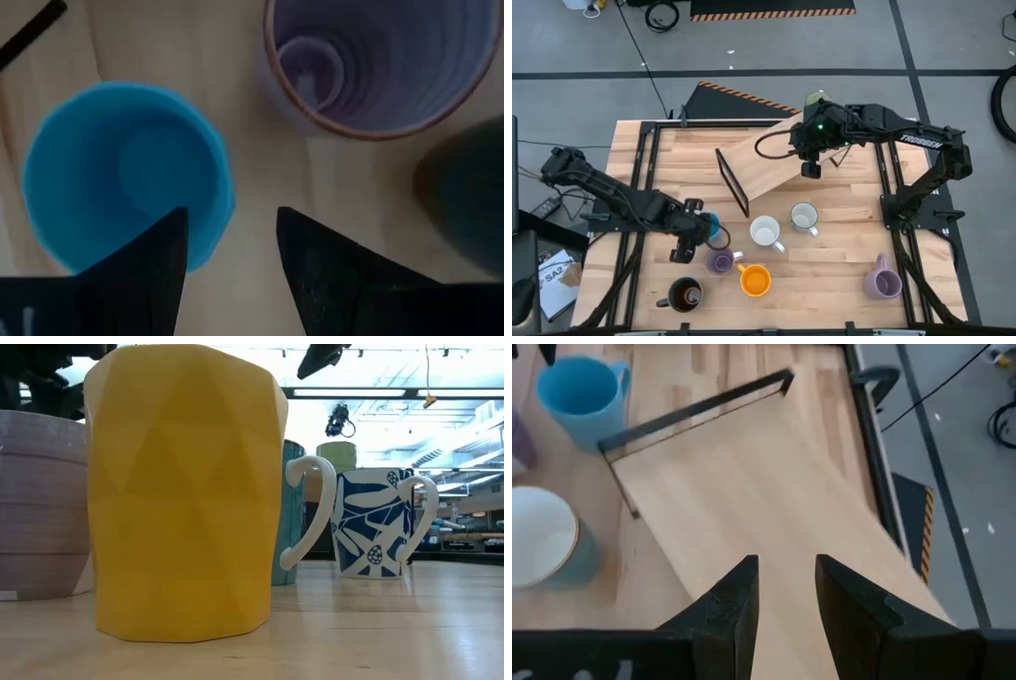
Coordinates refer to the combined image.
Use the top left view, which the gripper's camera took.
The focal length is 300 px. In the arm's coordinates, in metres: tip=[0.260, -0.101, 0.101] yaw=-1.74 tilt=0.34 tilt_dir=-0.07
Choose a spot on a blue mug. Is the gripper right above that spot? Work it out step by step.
Blue mug: at (127, 194)
Going straight down, the gripper lands at: (236, 218)
Offset right in the image ≈ -0.071 m
Offset up in the image ≈ 0.001 m
Image right, in the arm's axes = (cos(yaw), sin(yaw)) = (cos(-1.74), sin(-1.74)) = (-0.168, -0.986)
Image up, in the arm's axes = (-sin(yaw), cos(yaw)) = (0.986, -0.168)
Move = offset right × image right + offset up × image up = -0.071 × (-0.168, -0.986) + 0.001 × (0.986, -0.168) = (0.013, 0.070) m
Goal = tip + move = (0.260, -0.101) + (0.013, 0.070) = (0.273, -0.031) m
Length of the move = √(0.013² + 0.070²) = 0.071 m
Lined up (within 0.02 m)? 0.071 ≥ 0.02, so no
